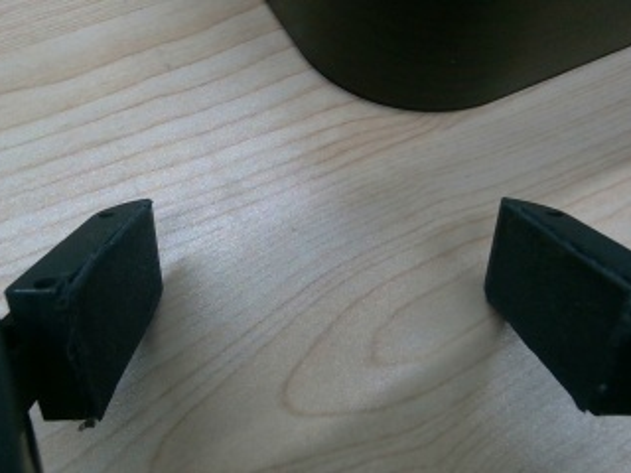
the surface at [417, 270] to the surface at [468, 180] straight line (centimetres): 3.0
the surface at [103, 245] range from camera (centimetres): 6.9
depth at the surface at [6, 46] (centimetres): 12.8
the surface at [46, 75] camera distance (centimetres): 12.4
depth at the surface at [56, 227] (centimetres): 10.4
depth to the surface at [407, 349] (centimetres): 9.6
